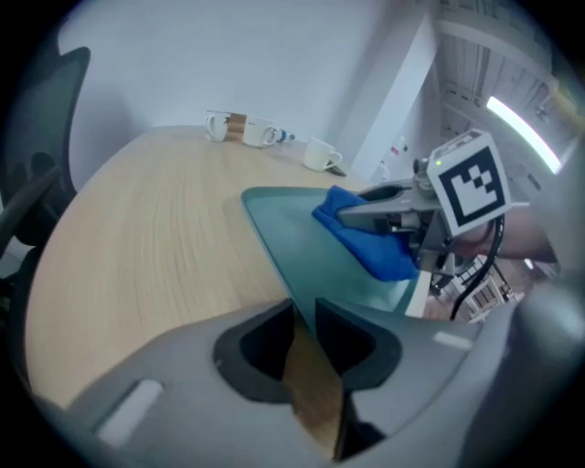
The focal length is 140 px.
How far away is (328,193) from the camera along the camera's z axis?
7.55 inches

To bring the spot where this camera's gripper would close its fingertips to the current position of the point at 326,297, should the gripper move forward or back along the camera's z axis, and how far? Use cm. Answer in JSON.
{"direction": "forward", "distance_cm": 2.2}

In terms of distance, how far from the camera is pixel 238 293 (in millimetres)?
100

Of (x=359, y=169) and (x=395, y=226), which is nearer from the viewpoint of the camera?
(x=395, y=226)

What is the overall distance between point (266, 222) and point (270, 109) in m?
0.868

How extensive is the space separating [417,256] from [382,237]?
4.9 cm

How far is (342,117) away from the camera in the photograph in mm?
903

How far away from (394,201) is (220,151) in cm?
40.4

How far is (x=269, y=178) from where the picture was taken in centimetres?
26.9

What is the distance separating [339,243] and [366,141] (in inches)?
45.45

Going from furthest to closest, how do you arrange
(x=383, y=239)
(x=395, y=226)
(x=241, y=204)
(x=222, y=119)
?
(x=222, y=119) → (x=241, y=204) → (x=383, y=239) → (x=395, y=226)

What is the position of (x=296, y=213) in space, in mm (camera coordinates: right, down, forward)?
(0, -28, 205)

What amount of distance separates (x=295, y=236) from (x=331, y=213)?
6.5 centimetres

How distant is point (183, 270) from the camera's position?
9.5 cm

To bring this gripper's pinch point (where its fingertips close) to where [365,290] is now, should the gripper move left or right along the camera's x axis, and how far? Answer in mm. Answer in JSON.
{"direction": "right", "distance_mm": 73}

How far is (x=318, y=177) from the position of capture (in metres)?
0.380

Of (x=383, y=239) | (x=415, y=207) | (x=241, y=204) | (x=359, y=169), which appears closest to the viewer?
(x=415, y=207)

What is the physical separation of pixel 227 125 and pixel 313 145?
283mm

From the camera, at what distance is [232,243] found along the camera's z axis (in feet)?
0.434

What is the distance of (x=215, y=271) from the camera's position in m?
0.106

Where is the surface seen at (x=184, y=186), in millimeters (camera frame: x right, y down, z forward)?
(-171, -70, 168)

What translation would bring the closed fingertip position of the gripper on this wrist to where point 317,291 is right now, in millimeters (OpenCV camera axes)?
(14, 8, 24)

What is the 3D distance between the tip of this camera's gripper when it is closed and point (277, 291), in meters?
0.025

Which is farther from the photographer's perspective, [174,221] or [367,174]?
[367,174]

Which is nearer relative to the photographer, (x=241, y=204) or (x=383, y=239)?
(x=383, y=239)

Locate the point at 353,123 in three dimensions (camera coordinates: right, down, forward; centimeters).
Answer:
(46.7, -89.7, 91.3)

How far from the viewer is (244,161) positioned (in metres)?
0.301
